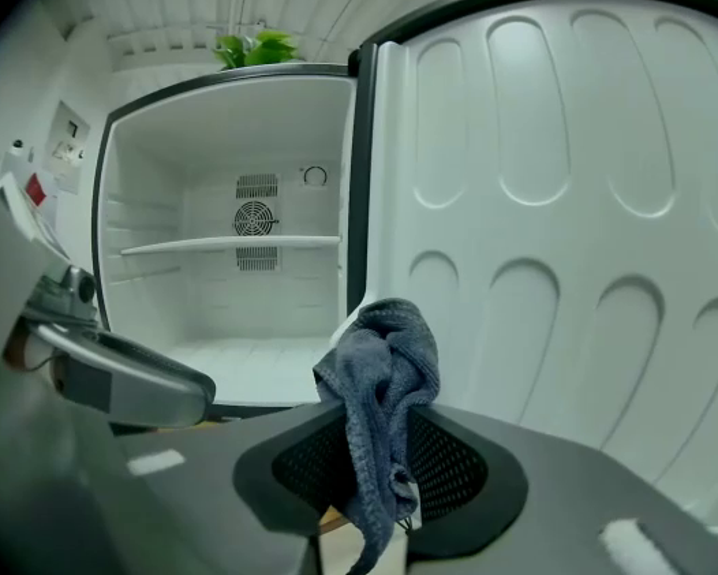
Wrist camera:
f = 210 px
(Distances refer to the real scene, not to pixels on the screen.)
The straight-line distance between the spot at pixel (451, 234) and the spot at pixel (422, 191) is 3.9 centimetres.
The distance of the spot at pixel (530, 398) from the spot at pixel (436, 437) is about 7.7 centimetres.
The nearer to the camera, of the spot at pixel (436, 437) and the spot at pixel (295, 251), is the spot at pixel (436, 437).
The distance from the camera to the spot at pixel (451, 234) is 12.4 centimetres.
